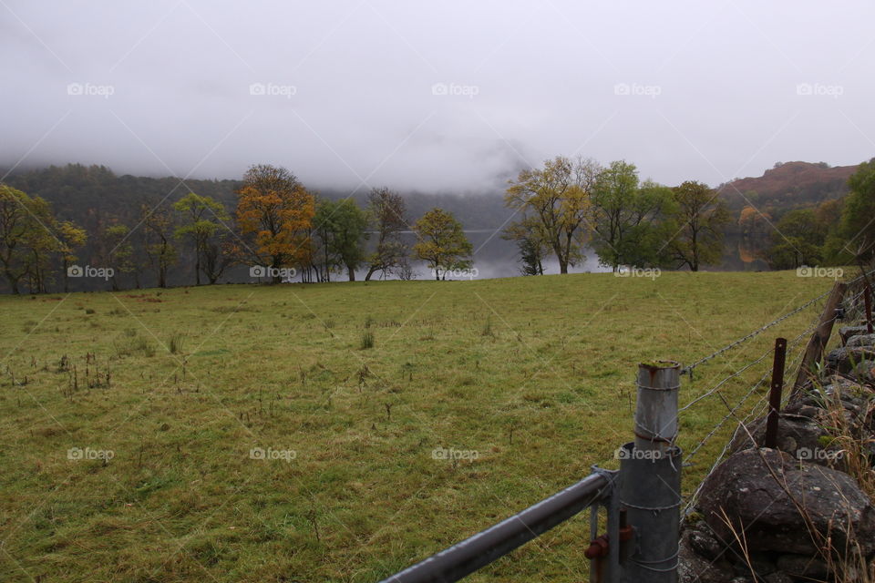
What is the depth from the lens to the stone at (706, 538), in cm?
358.4
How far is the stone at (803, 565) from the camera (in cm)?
314.8
